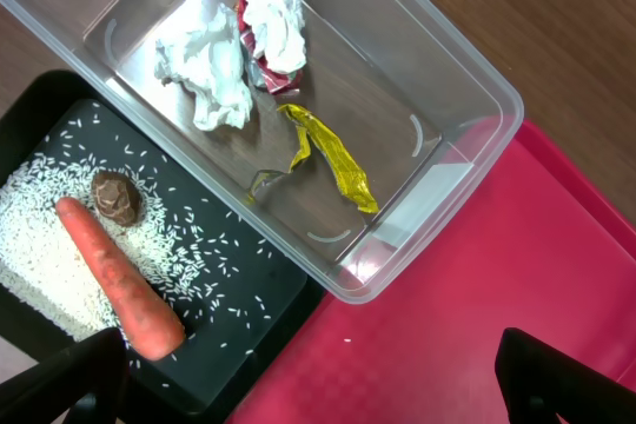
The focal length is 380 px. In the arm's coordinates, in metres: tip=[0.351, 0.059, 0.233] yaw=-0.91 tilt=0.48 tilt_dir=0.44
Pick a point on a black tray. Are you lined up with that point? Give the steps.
Black tray: pixel (8, 130)
Going straight down, the gripper lands at: (282, 253)
Error right in the image ≈ -0.206 m
Error up in the image ≈ 0.095 m
Image right, in the arm's axes = (cos(yaw), sin(yaw)) = (cos(-0.91), sin(-0.91)) = (0.614, -0.790)
Image up, in the arm's axes = (-sin(yaw), cos(yaw)) = (0.790, 0.614)
Move = error right × image right + error up × image up = -0.206 × (0.614, -0.790) + 0.095 × (0.790, 0.614) = (-0.051, 0.221) m
Goal = tip + move = (0.351, 0.059) + (-0.051, 0.221) = (0.300, 0.280) m
Distance to move = √((-0.051)² + 0.221²) = 0.227 m
Lined up (within 0.02 m)? 0.227 ≥ 0.02, so no
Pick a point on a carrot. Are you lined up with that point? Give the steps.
Carrot: pixel (120, 283)
Going straight down, the gripper lands at: (282, 253)
Error right in the image ≈ -0.126 m
Error up in the image ≈ -0.021 m
Image right, in the arm's axes = (cos(yaw), sin(yaw)) = (cos(-0.91), sin(-0.91)) = (0.614, -0.790)
Image up, in the arm's axes = (-sin(yaw), cos(yaw)) = (0.790, 0.614)
Move = error right × image right + error up × image up = -0.126 × (0.614, -0.790) + (-0.021) × (0.790, 0.614) = (-0.094, 0.087) m
Goal = tip + move = (0.351, 0.059) + (-0.094, 0.087) = (0.257, 0.146) m
Distance to move = √((-0.094)² + 0.087²) = 0.128 m
Lined up (within 0.02 m)? 0.128 ≥ 0.02, so no
